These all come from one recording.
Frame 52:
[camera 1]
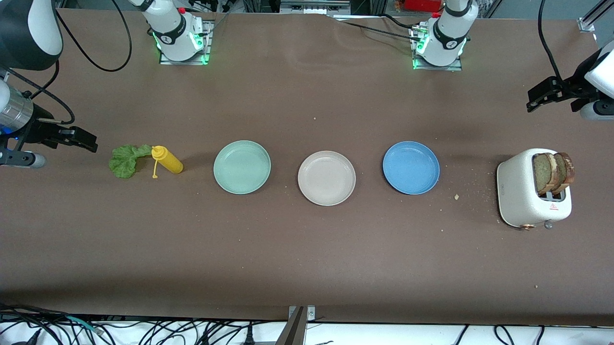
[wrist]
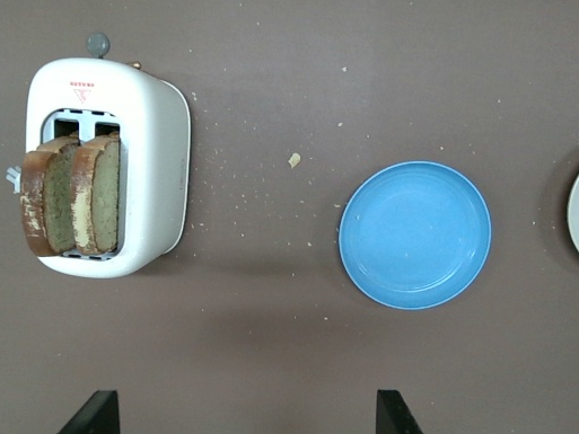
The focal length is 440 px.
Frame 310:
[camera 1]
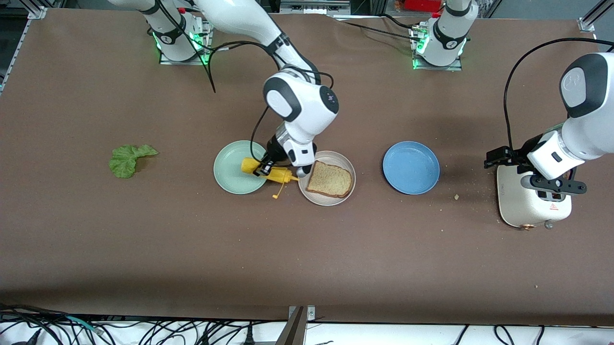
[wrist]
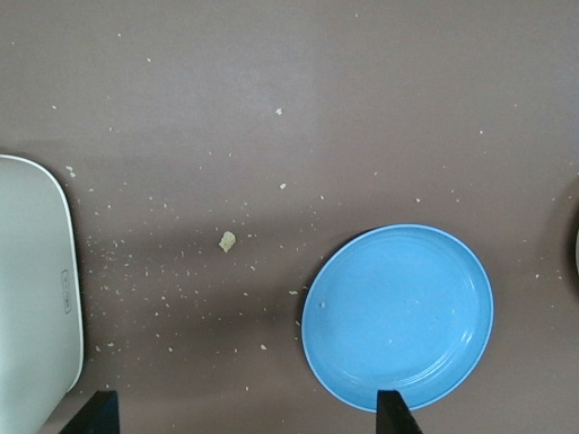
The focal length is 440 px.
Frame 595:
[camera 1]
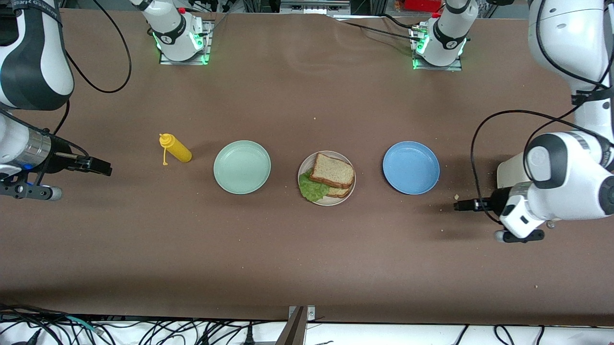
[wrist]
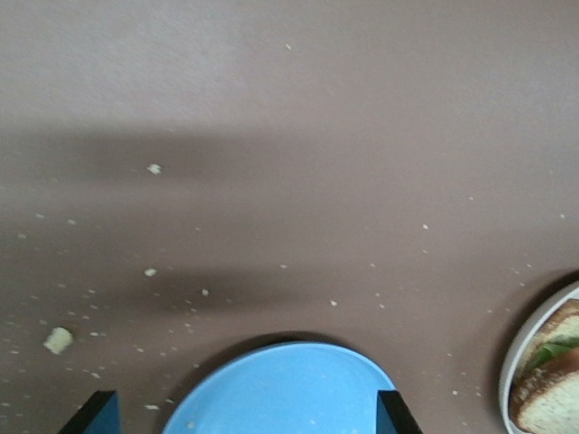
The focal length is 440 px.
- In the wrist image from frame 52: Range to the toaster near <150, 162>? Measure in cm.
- 43.9cm.
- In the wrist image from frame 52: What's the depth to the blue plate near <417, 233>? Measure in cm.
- It's roughly 59.5cm from the lens.
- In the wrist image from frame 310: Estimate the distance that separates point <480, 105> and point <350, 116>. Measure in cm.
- I get 13.2cm.
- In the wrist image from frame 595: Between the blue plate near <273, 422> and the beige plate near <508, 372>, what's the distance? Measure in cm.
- They're about 20.8cm apart.
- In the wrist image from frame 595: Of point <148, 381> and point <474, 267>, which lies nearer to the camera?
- Closer: point <148, 381>
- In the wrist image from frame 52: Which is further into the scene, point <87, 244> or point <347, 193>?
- Point <347, 193> is farther.
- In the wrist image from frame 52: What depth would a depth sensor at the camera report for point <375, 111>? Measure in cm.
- Roughly 57.7cm from the viewpoint.
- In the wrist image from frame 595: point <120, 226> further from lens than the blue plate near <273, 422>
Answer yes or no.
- no
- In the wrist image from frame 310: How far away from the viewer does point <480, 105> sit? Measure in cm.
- I'd say 43.8cm.
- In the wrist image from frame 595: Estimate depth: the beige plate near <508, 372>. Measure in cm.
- About 37.7cm.
